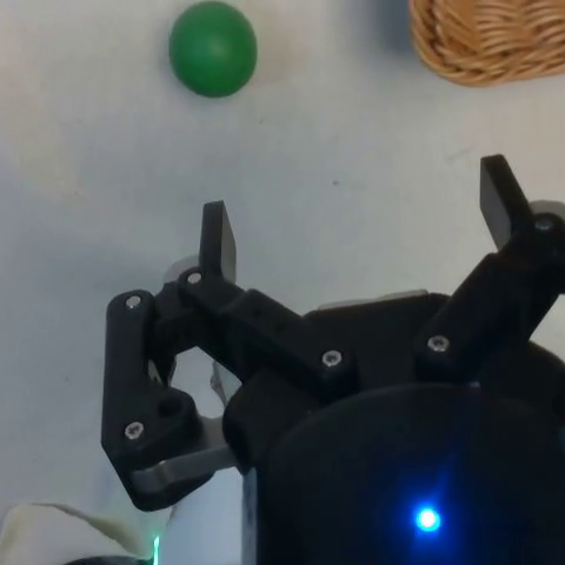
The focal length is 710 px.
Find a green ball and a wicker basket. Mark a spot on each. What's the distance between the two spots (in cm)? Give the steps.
Green ball: pixel (213, 46), depth: about 33.6 cm
Wicker basket: pixel (527, 41), depth: about 32.2 cm
Offset across the image: about 14.1 cm
Depth offset = 33.6 - 32.2 = 1.4 cm
Total distance = sqrt(offset across the image^2 + depth offset^2) = sqrt(14.1^2 + 1.4^2) = 14.2 cm
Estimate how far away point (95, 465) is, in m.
0.601
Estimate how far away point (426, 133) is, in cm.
40.9
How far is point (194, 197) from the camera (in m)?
0.433
